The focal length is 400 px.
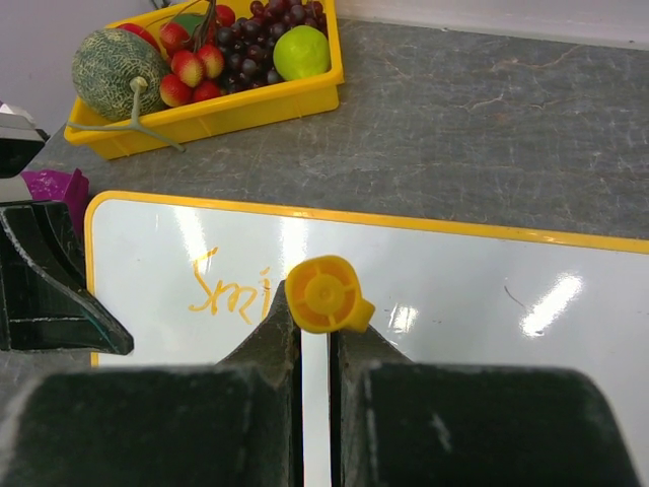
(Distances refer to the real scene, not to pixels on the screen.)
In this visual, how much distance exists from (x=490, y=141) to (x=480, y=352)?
12.18 inches

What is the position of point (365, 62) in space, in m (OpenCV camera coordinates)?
(0.059, -0.248, 0.539)

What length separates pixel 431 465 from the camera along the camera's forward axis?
3.2 centimetres

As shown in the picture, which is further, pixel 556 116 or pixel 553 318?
pixel 556 116

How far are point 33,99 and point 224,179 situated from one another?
0.42 meters

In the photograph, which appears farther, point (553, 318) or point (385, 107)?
point (385, 107)

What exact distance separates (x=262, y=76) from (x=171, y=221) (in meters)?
0.34

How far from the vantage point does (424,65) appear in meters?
0.51

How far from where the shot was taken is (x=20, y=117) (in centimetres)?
26.9

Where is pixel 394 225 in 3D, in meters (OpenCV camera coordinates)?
(0.037, -0.009, 0.201)

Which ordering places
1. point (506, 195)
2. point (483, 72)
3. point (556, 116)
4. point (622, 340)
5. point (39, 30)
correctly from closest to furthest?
point (622, 340), point (506, 195), point (556, 116), point (483, 72), point (39, 30)

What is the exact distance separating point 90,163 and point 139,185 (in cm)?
10.8

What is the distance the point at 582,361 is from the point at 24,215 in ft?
1.11

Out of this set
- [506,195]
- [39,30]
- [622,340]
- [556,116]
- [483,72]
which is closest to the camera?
[622,340]

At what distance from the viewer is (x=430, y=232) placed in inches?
7.69

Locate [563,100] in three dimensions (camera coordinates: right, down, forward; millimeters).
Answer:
(269, -160, 438)

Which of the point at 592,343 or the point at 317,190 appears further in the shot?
the point at 317,190

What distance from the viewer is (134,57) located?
49.5 cm

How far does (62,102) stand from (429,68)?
62.5 cm

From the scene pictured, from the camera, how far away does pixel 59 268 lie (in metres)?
0.27

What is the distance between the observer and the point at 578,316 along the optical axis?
0.589ft

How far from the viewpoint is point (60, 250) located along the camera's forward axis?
0.916 ft

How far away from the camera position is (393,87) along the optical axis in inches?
19.87
